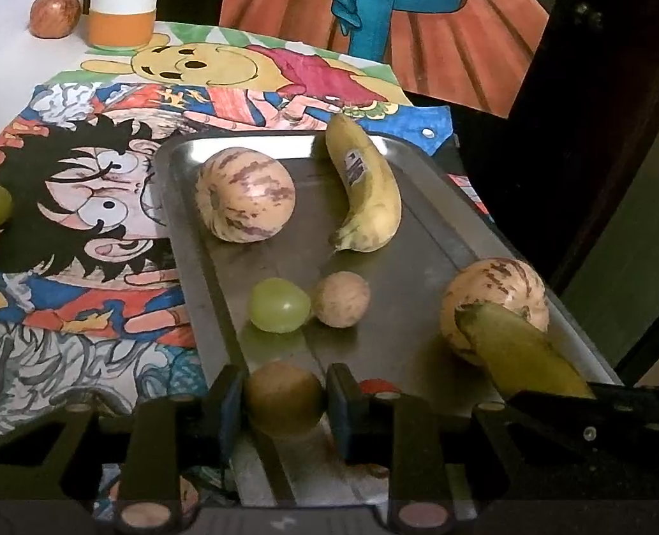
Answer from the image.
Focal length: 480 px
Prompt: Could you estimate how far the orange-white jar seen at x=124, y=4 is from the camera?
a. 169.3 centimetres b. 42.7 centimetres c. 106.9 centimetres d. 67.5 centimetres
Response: b

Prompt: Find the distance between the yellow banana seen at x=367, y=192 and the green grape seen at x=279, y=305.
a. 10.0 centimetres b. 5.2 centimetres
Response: a

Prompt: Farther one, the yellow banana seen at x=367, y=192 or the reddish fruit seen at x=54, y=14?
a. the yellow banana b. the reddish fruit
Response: b

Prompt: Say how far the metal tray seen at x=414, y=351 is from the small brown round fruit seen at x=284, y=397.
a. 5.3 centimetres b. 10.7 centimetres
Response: b

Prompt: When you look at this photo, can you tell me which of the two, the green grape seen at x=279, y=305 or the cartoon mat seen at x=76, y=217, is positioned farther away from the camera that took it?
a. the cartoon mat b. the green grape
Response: a

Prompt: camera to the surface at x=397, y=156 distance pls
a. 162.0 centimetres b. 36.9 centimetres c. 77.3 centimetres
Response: b

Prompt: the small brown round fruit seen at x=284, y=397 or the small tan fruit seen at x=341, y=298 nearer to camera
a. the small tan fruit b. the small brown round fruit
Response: b

